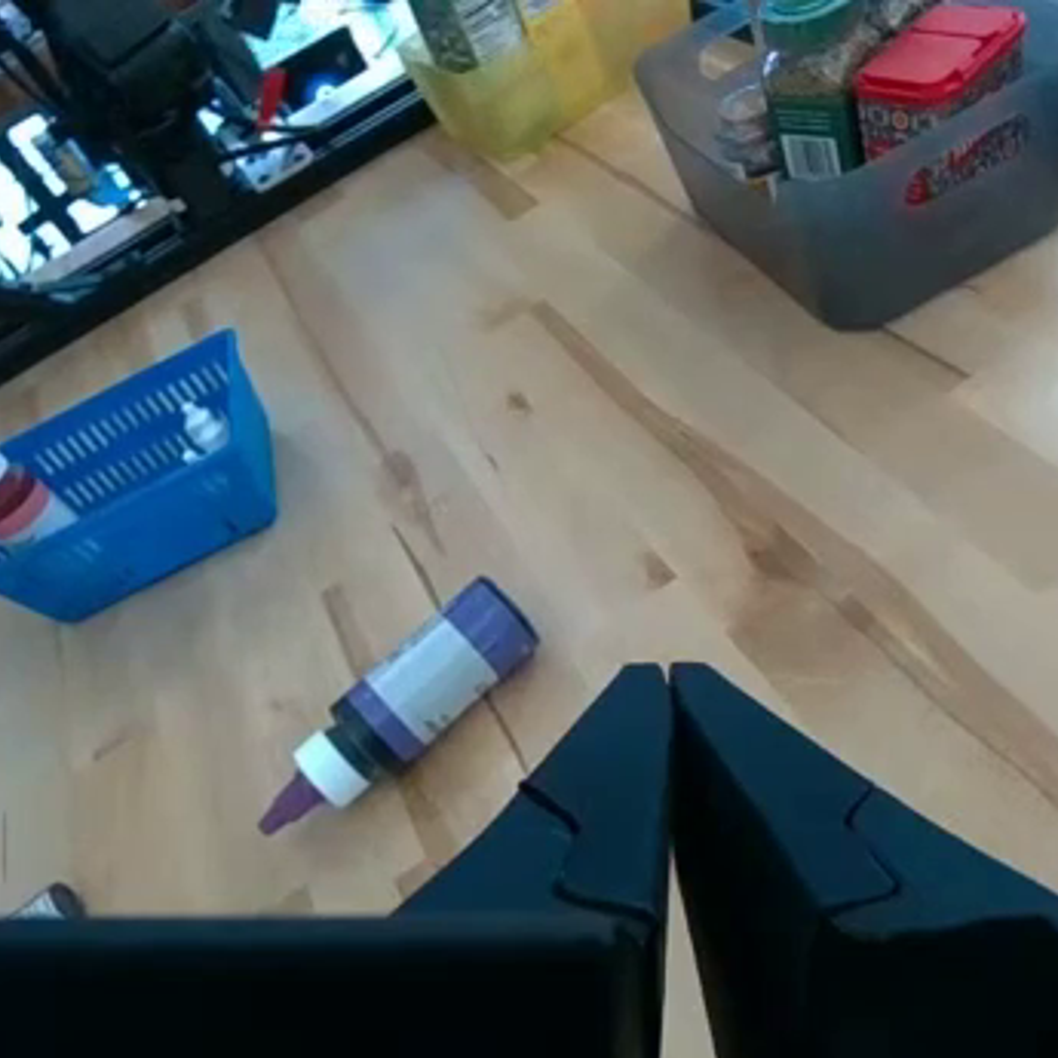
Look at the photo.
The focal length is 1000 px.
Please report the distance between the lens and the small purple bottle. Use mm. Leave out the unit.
361

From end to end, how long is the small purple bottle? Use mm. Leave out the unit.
120

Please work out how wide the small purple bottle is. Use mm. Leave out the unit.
34

